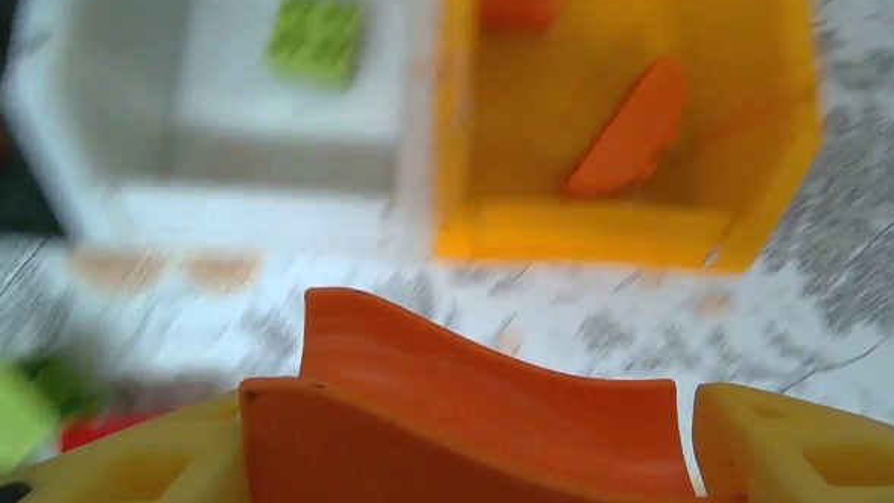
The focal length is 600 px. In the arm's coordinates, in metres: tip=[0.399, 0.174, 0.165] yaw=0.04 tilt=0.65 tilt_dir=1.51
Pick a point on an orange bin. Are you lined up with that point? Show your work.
Orange bin: pixel (608, 230)
Where the gripper would land, going straight down: (498, 412)
Gap right in the picture ≈ 0.050 m
Gap up in the picture ≈ 0.044 m
Picture right, in the arm's axes = (cos(yaw), sin(yaw)) = (cos(0.04), sin(0.04)) = (0.999, 0.040)
Picture up, in the arm's axes = (-sin(yaw), cos(yaw)) = (-0.040, 0.999)
Move = gap right × picture right + gap up × picture up = 0.050 × (0.999, 0.040) + 0.044 × (-0.040, 0.999) = (0.048, 0.046) m
Goal = tip + move = (0.399, 0.174) + (0.048, 0.046) = (0.447, 0.220) m
Length of the move = √(0.048² + 0.046²) = 0.066 m
Lined up (within 0.02 m)? 0.066 ≥ 0.02, so no
